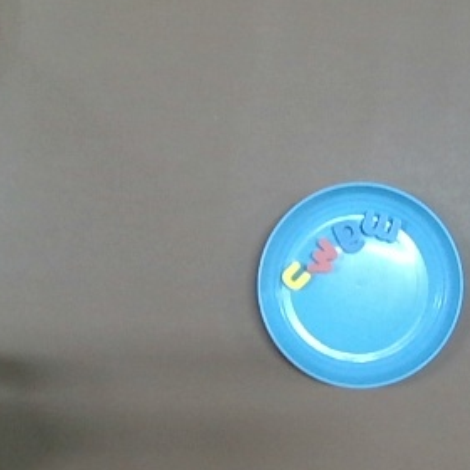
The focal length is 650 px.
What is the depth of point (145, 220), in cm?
65.0
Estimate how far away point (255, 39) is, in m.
0.639
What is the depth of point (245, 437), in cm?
65.8
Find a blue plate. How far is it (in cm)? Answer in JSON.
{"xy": [417, 336], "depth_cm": 63.7}
